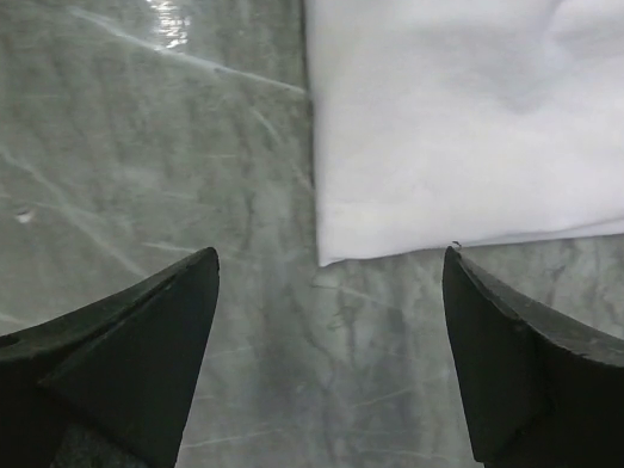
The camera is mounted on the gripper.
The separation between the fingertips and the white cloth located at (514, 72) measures ten centimetres.
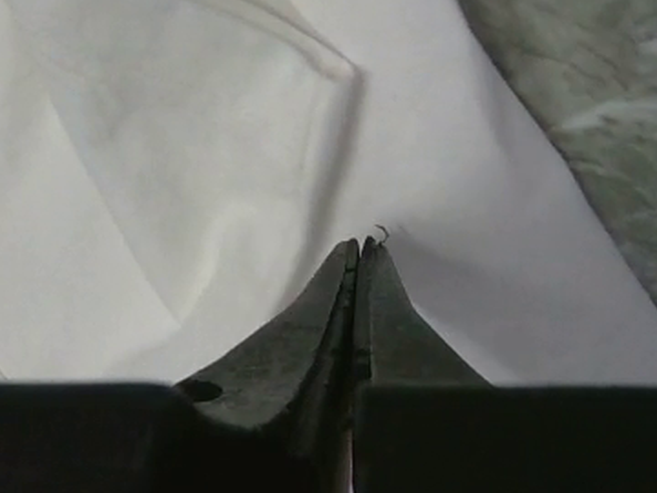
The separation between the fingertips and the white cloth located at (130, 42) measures seven centimetres.
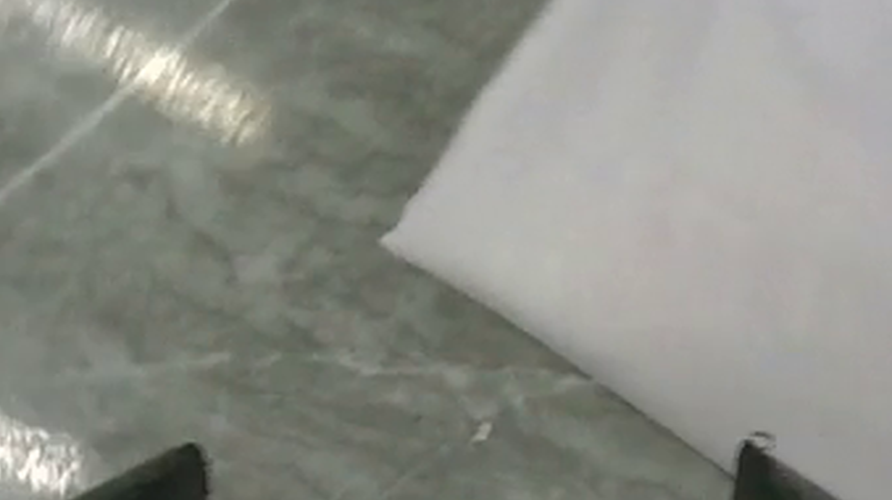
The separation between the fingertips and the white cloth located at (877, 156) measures twenty-two centimetres.
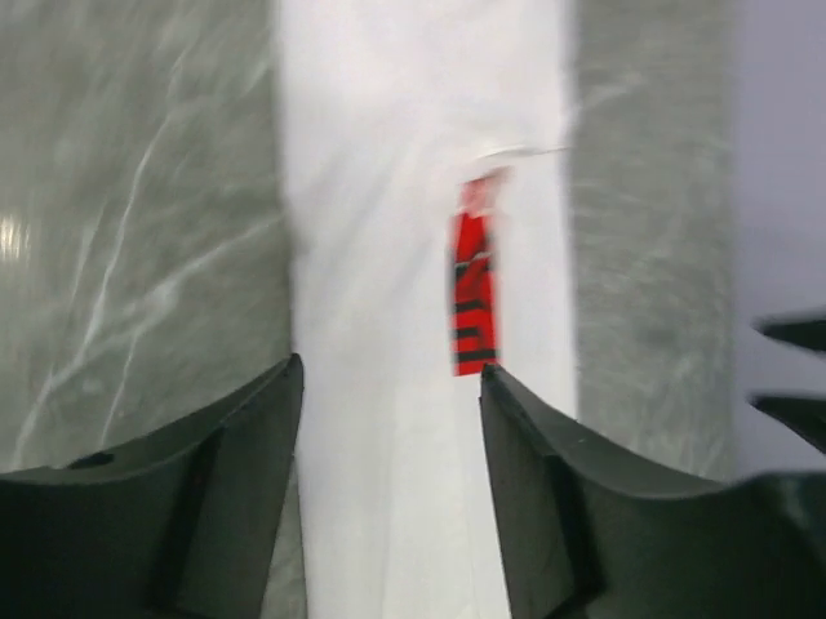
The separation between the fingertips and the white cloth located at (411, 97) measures twenty-six centimetres.
